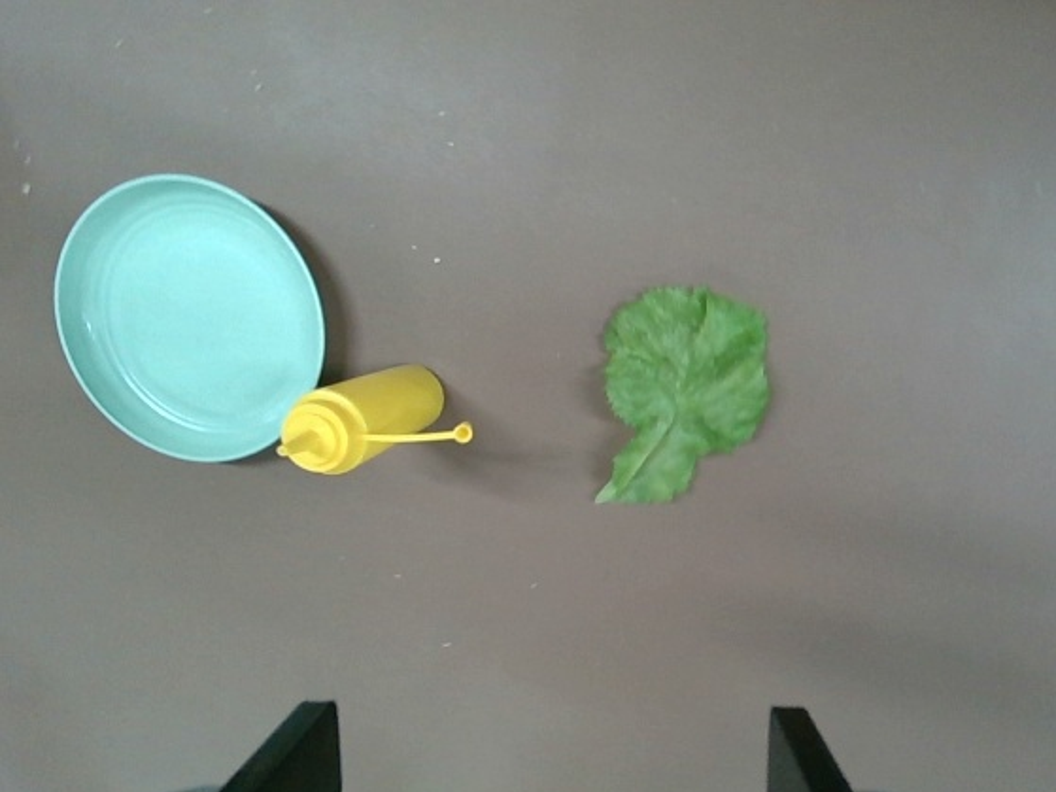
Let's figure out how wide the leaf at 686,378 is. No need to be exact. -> 0.11 m.
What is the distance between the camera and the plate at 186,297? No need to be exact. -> 0.53 m.
